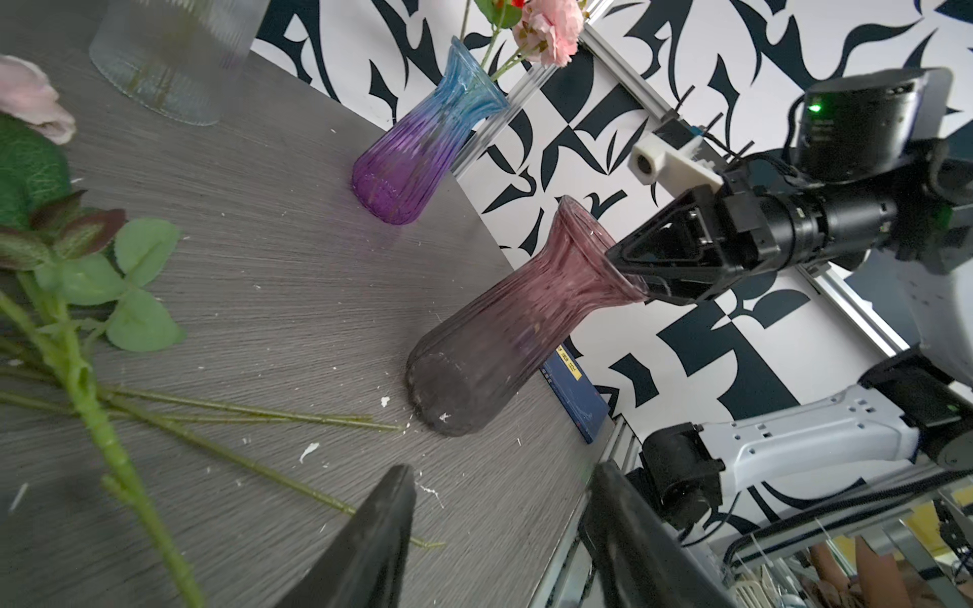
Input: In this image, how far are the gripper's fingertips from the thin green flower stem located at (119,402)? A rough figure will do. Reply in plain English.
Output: Straight-line range from the fingertips to the thin green flower stem located at (119,402): 8 inches.
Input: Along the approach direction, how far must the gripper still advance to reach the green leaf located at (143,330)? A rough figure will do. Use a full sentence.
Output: To be level with the green leaf located at (143,330), the gripper must still advance 4 inches.
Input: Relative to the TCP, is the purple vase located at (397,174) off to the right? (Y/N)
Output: N
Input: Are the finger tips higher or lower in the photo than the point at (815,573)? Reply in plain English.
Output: In the photo, the finger tips appear higher than the point at (815,573).
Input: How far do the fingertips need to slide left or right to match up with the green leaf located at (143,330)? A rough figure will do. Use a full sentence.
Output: For the fingers to line up with the green leaf located at (143,330), the hand should shift 8 inches left.
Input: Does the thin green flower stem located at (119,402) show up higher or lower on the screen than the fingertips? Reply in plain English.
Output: In the shot, the thin green flower stem located at (119,402) appears higher than the fingertips.
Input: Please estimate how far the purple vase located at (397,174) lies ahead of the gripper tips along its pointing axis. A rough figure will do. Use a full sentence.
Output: Counting only the direction the gripper points, the purple vase located at (397,174) is ahead of the jaw tips by 16 inches.
